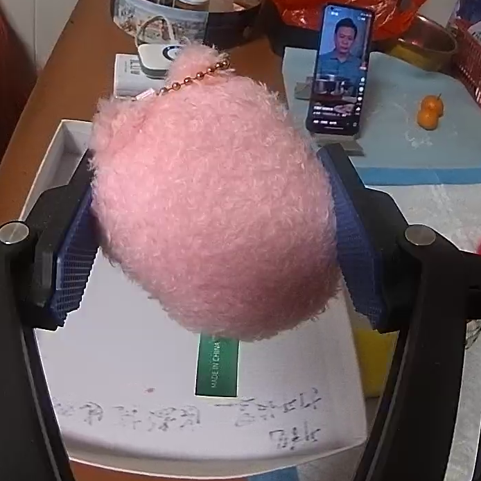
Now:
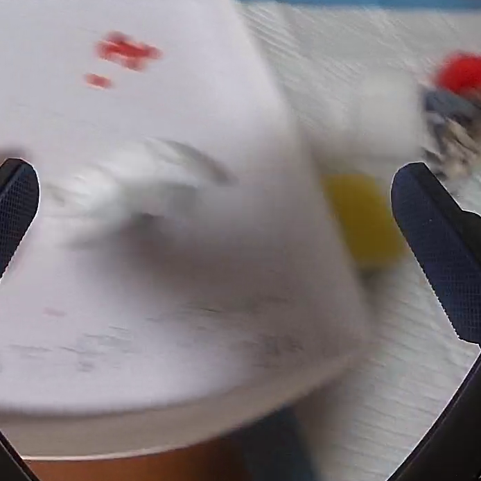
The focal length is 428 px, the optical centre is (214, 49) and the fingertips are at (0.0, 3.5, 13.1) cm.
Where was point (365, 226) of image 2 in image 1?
[375, 364]
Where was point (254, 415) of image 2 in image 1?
[271, 470]
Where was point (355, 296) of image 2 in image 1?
[362, 409]
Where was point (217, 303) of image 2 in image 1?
[264, 400]
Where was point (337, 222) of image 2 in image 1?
[358, 357]
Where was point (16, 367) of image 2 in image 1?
[111, 419]
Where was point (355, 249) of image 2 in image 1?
[366, 378]
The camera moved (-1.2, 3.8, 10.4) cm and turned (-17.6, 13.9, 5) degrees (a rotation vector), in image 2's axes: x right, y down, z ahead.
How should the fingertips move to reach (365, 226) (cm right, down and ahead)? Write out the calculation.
Match in image 1: (375, 364)
Lens distortion: too large to triangulate
Depth by eye: about 21.7 cm
Right of the camera: about 8.5 cm
Down from the camera: about 10.0 cm
Offset = (right, down, depth) - fingertips = (8.5, 10.0, 21.7) - (0.0, 3.5, 13.1) = (8.5, 6.5, 8.6) cm
Would the fingertips close on that exact spot? no
